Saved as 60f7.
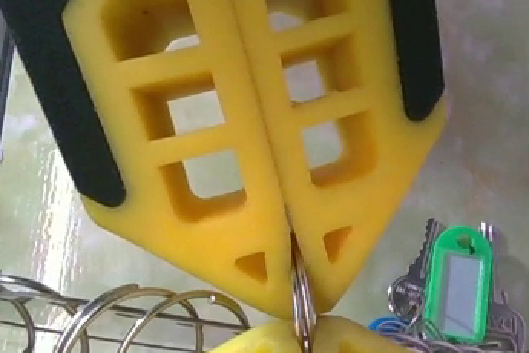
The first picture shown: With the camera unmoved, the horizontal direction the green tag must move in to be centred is left.
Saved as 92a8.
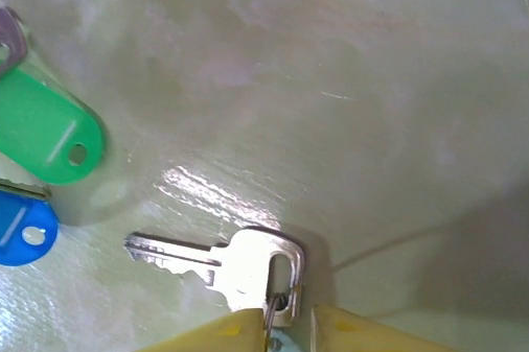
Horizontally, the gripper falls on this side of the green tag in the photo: right
